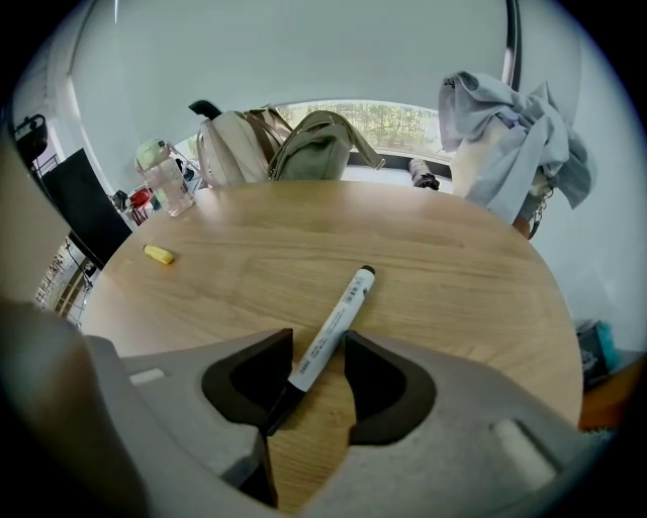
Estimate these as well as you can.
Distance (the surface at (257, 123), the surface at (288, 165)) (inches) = 6.1
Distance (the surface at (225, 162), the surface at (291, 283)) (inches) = 15.5
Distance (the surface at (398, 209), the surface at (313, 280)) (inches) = 6.6
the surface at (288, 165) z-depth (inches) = 11.3
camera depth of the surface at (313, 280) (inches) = 5.5
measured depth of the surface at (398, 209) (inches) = 8.2
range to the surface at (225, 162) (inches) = 12.7
